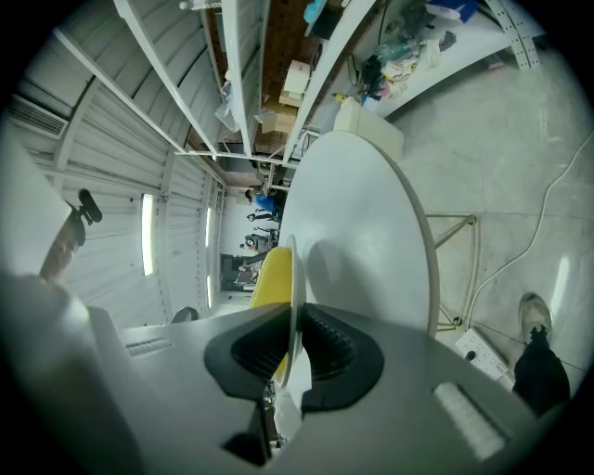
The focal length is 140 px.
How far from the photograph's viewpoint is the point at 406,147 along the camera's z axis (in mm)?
603

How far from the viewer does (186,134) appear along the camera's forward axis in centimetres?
116.7

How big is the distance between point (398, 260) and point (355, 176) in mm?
72

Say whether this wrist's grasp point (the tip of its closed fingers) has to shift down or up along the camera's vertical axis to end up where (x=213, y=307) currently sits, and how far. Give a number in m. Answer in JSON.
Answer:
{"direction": "down", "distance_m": 2.565}

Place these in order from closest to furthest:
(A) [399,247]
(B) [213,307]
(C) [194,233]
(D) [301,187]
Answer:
(A) [399,247]
(D) [301,187]
(C) [194,233]
(B) [213,307]

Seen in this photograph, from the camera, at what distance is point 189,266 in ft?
11.137

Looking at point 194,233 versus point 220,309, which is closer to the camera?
point 194,233

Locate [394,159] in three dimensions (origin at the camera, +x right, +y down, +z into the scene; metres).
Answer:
(0.542, -0.439, 0.655)

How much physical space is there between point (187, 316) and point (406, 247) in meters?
0.255

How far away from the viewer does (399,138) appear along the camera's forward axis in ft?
1.974

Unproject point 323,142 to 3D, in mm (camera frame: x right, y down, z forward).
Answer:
(30, -120, 160)

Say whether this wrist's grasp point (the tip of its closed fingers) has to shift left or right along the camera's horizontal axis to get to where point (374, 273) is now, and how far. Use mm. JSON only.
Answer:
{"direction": "right", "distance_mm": 54}

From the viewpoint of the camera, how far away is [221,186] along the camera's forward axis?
4.670 meters

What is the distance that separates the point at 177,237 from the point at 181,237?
16.9cm

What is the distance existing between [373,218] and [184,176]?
4040mm

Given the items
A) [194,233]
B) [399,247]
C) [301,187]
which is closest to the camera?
[399,247]

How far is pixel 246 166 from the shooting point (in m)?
2.240

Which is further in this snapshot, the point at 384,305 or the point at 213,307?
the point at 213,307

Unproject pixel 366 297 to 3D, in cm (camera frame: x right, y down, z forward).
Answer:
(4.6, 4.2, 8.7)

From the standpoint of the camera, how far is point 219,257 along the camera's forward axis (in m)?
4.952

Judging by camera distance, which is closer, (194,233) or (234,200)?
(194,233)

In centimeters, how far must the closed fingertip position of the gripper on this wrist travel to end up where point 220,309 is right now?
577.5

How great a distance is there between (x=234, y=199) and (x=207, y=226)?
158.4 centimetres

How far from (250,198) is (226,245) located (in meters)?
3.047

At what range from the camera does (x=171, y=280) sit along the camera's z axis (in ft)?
8.192

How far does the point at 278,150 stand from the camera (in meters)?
1.514

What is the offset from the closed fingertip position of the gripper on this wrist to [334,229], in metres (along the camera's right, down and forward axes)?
(0.042, -0.059, 0.031)
